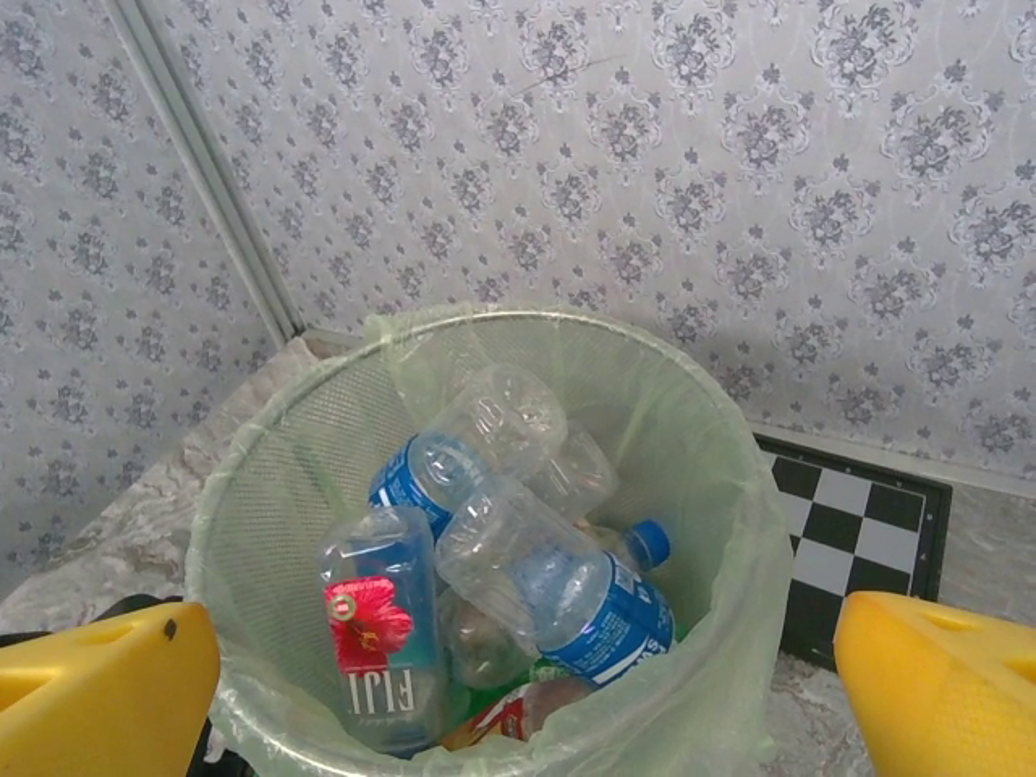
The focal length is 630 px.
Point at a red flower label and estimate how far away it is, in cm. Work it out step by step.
Position in the image: (373, 630)
Opposite edges: (362, 579), (380, 667)
Apparent size = √((380 − 362)² + (667 − 579)²) = 90 px
Physical size ≈ 4.7 cm
Depth = focal length × physical size ÷ apparent size = 630 × 4.7 ÷ 90 = 32.9 cm
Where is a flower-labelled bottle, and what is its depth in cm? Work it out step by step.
Position in the image: (376, 557)
Opposite edges: (332, 638), (435, 627)
Apparent size = √((435 − 332)² + (638 − 627)²) = 104 px
Physical size ≈ 5.1 cm
Depth = focal length × physical size ÷ apparent size = 630 × 5.1 ÷ 104 = 30.9 cm
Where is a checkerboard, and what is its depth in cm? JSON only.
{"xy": [868, 525], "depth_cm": 51.0}
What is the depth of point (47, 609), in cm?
62.7
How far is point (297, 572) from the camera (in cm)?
34.2
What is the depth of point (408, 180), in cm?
69.0
